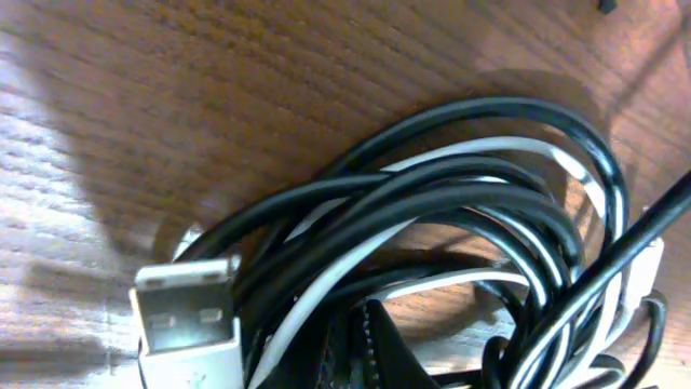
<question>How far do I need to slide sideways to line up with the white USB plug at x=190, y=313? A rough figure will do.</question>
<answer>0.02m left or so.</answer>
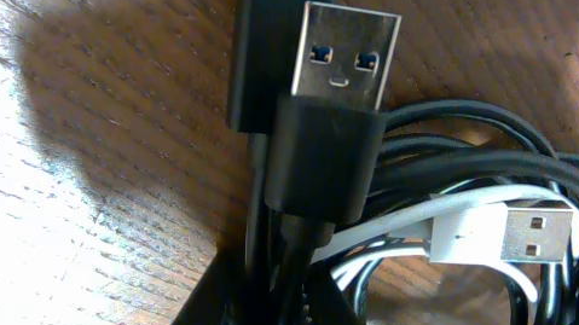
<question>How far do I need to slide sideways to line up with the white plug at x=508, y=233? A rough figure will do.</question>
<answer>0.04m right or so.</answer>
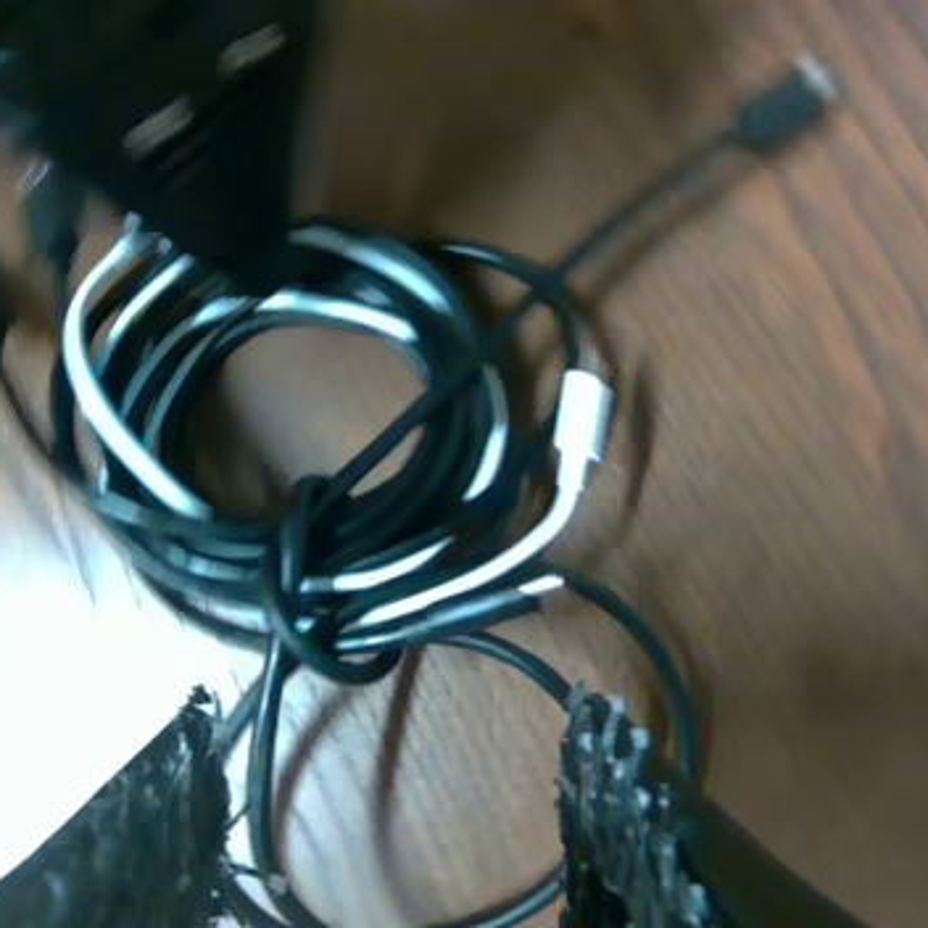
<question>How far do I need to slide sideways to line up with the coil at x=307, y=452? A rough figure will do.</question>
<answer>0.02m left or so.</answer>
